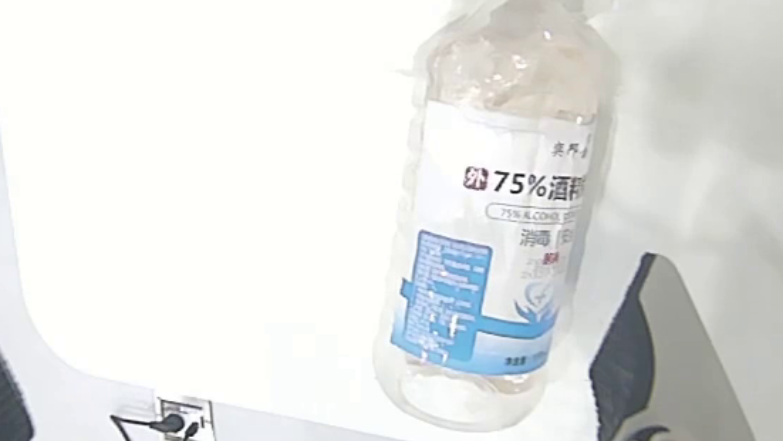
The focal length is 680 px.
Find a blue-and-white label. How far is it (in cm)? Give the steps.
Position in the image: (502, 187)
Edges: (471, 371), (510, 118)
Size in the image = √((510 − 471)² + (371 − 118)²) = 256 px
True size ≈ 8.7 cm
Distance = focal length × true size / size in the image = 680 × 8.7 / 256 = 23.1 cm
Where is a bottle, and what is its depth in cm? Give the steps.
Position in the image: (515, 81)
Edges: (411, 151), (586, 184)
Size in the image = √((586 − 411)² + (184 − 151)²) = 178 px
True size ≈ 5.8 cm
Distance = focal length × true size / size in the image = 680 × 5.8 / 178 = 22.2 cm
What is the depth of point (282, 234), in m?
0.324
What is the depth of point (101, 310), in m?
0.382
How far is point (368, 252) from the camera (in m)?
0.308
